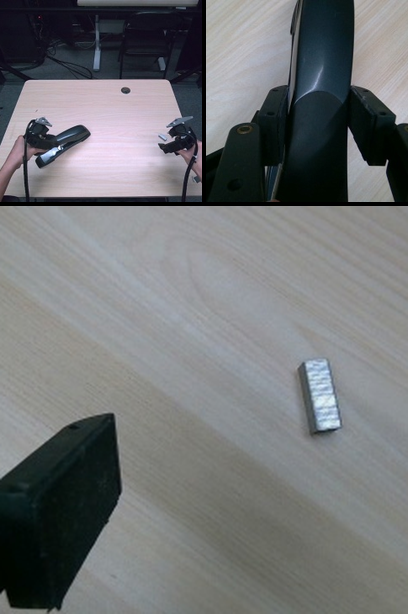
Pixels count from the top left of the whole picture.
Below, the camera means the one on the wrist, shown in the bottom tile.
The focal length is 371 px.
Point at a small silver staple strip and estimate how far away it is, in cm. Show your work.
Position in the image: (320, 395)
Opposite edges: (312, 358), (326, 430)
Apparent size = √((326 - 312)² + (430 - 358)²) = 73 px
True size ≈ 3.5 cm
Distance = focal length · true size / apparent size = 371 · 3.5 / 73 = 17.8 cm
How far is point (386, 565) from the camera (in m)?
0.168
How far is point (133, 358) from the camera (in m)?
0.179
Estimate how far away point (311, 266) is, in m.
0.201
